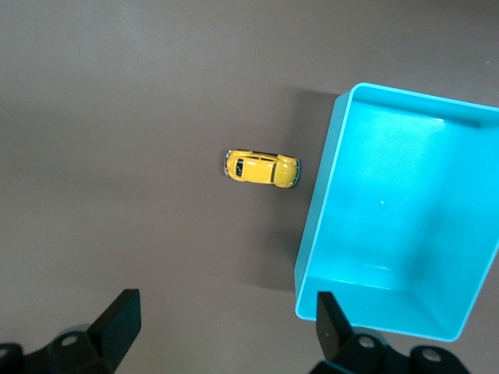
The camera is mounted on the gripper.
Ignoring the half of the frame that the part of the turquoise bin seen at [401, 238] is missing from, which half remains to look at, left or right?
A) right
B) left
A
If one arm comes in from the left edge of the photo and another from the right, which arm is nearer to the turquoise bin seen at [401, 238], right or left?
A) right
B) left
A
